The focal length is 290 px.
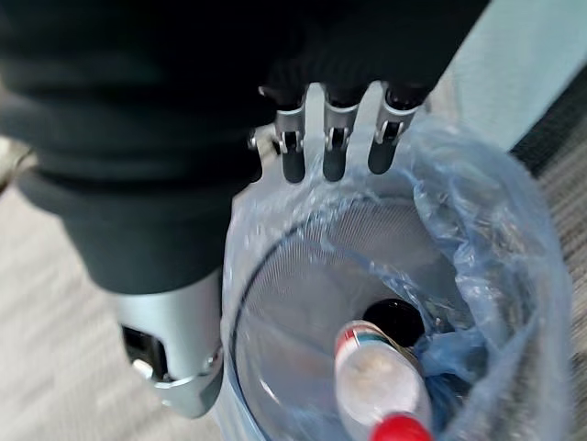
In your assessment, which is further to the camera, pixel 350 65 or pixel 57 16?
pixel 350 65

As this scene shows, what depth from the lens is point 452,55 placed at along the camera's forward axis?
6.7 centimetres

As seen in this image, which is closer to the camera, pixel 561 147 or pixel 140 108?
pixel 140 108

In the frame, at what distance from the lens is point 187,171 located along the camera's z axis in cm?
4.9

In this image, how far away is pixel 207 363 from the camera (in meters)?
0.097

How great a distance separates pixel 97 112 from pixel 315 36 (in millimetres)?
41

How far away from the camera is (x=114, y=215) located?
0.050 meters

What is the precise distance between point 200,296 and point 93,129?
44mm

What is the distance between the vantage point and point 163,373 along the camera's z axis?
9.1 centimetres

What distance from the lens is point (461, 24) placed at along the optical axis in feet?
0.185

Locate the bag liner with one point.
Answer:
(514, 238)

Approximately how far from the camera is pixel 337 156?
182 mm

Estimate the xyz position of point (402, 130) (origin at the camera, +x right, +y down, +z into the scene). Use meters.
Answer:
(0.069, -0.058, 0.164)

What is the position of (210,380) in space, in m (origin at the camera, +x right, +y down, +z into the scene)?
(-0.024, 0.051, 0.101)

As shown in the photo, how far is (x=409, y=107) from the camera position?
12.0 centimetres

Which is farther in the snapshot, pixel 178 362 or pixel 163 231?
pixel 178 362

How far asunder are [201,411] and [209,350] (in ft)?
0.120
